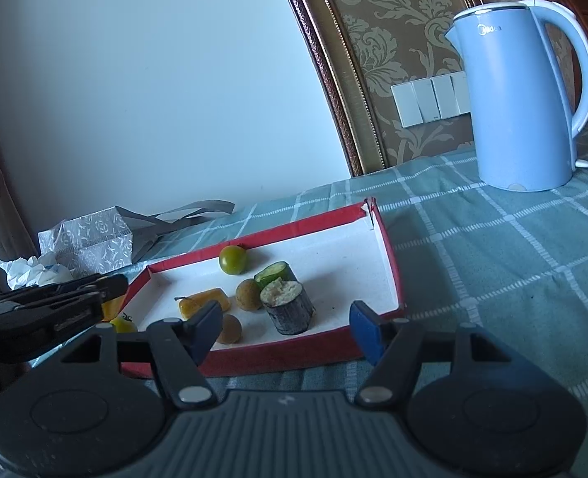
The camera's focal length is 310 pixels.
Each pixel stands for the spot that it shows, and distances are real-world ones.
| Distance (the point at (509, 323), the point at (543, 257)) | 85 millimeters |
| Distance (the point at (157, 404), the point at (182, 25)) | 806 millimeters |
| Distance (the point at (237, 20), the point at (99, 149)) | 546 millimeters |
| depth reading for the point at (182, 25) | 586 millimeters |
